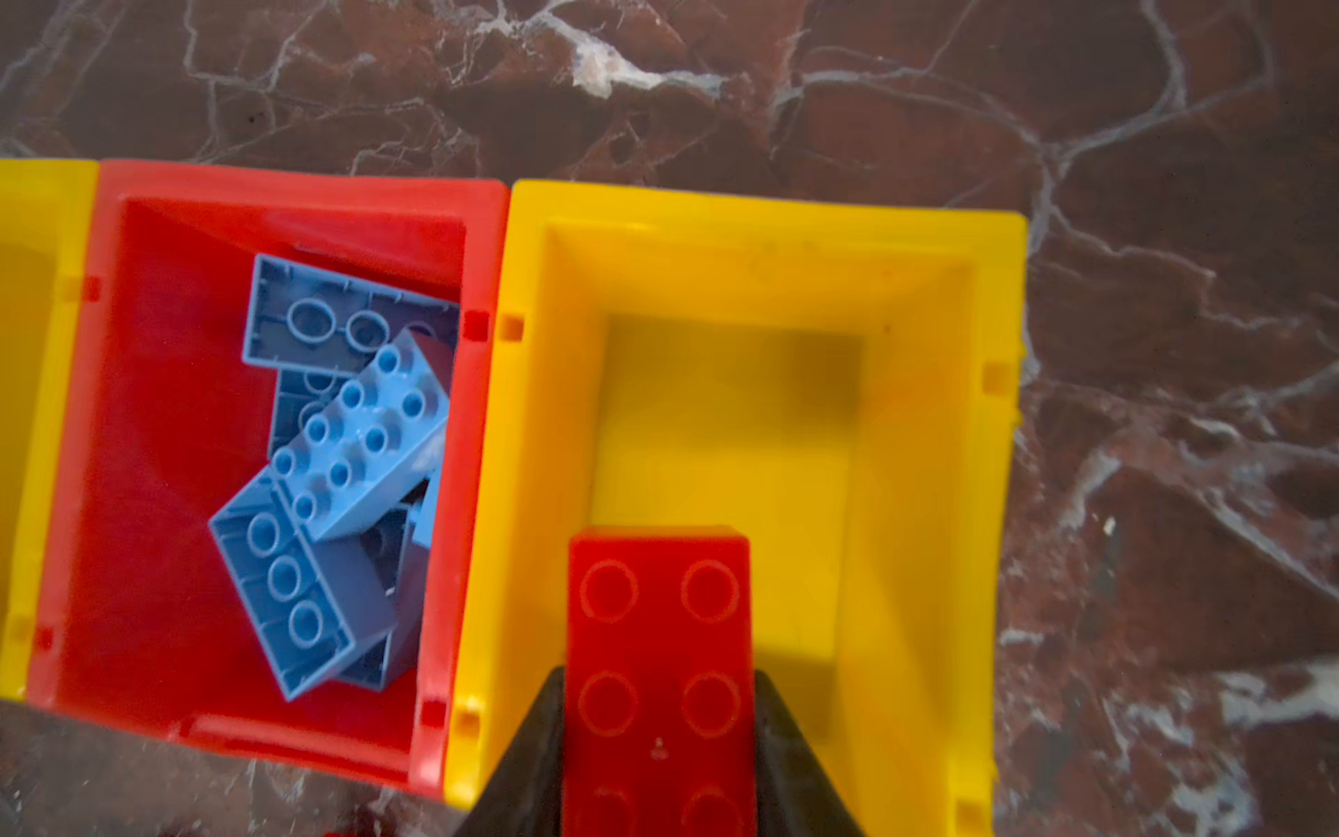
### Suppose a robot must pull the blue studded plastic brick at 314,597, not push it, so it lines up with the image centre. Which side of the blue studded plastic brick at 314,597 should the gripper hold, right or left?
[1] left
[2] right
2

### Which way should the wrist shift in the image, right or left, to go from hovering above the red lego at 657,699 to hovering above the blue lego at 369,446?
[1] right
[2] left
2

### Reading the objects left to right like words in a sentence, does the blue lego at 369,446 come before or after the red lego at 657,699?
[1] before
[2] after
1

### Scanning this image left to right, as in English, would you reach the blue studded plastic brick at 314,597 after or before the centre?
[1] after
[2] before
2

